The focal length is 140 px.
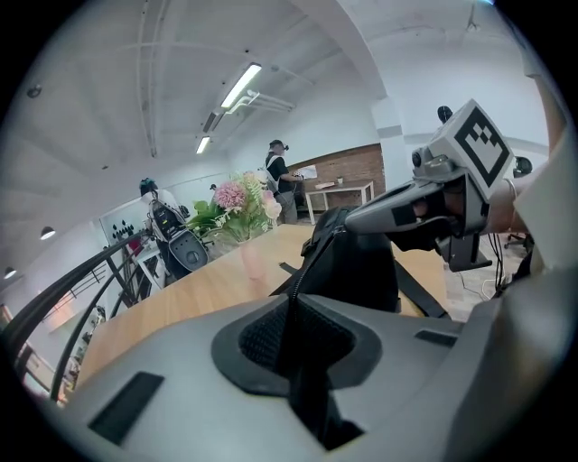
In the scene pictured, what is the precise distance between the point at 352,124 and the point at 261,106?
73.82 inches

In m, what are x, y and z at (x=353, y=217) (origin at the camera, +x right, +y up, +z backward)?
(0.071, 0.015, -0.143)

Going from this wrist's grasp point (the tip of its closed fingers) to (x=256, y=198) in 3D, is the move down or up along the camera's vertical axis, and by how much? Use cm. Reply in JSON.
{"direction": "up", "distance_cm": 11.6}

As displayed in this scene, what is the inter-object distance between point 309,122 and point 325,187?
1551mm

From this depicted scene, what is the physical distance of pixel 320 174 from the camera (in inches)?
120.47

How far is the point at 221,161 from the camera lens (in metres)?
5.051

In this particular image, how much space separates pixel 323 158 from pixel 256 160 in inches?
90.39

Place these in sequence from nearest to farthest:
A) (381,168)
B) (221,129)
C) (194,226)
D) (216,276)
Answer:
(194,226) → (216,276) → (381,168) → (221,129)

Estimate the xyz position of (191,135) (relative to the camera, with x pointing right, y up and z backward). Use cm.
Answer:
(-315.7, 306.0, -332.5)

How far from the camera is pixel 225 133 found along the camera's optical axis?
358.4cm

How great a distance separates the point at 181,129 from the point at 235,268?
15.840 feet

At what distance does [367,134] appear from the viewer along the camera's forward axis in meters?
2.026

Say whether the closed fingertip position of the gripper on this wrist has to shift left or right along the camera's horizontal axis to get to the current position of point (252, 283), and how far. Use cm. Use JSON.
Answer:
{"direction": "left", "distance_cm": 12.0}

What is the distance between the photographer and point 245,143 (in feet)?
13.367

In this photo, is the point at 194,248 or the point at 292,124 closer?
the point at 194,248

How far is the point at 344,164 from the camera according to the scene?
260.5 centimetres

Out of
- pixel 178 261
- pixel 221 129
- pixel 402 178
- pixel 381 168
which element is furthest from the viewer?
pixel 221 129

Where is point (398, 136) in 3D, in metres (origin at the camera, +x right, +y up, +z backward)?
(1.769, 1.519, -1.596)

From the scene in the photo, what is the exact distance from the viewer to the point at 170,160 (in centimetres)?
374.2

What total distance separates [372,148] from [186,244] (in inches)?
127.53

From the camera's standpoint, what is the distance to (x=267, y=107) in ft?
7.676

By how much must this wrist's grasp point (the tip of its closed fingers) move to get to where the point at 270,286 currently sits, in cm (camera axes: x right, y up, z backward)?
(-6.1, -10.4, -25.2)

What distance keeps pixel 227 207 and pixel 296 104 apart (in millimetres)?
3641

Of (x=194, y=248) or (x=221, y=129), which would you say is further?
(x=221, y=129)

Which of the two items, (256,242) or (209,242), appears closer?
(256,242)

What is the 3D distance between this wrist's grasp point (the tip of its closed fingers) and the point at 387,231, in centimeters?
10.6

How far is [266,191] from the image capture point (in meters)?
0.296
